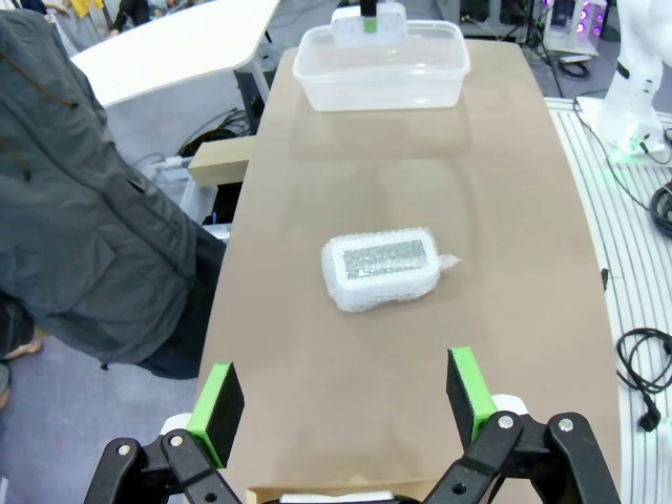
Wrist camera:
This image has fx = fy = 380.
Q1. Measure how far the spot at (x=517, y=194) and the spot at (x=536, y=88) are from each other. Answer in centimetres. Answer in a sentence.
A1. My estimate is 31.9 cm.

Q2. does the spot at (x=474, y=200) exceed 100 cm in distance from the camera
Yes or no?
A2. No.

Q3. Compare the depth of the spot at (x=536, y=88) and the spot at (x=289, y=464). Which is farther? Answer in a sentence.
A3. It's the spot at (x=536, y=88).

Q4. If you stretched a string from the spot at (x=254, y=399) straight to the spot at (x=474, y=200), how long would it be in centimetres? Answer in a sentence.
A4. I'd say 44.8 cm.

